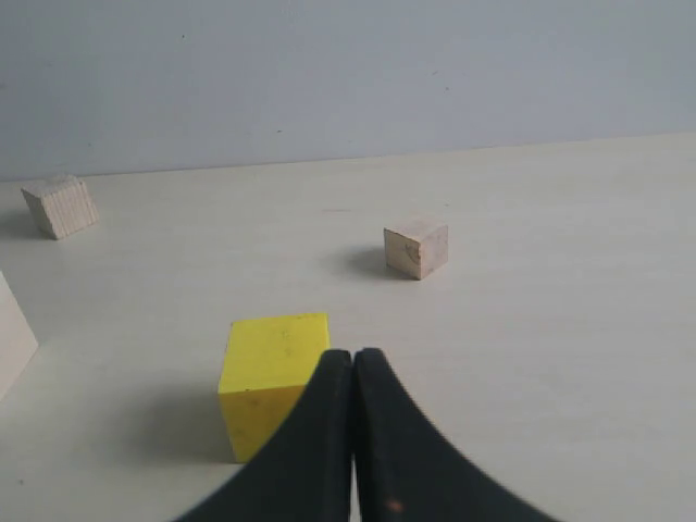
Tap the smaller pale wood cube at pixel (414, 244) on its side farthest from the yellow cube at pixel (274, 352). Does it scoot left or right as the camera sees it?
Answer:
left
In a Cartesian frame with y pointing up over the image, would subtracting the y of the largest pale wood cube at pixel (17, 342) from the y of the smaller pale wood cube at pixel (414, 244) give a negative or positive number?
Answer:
positive
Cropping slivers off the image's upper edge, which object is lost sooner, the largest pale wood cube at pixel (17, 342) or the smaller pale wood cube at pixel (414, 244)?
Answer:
the smaller pale wood cube
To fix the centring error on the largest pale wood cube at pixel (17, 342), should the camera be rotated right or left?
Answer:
left
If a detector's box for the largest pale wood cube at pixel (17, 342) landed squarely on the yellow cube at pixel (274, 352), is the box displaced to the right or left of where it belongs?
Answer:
right
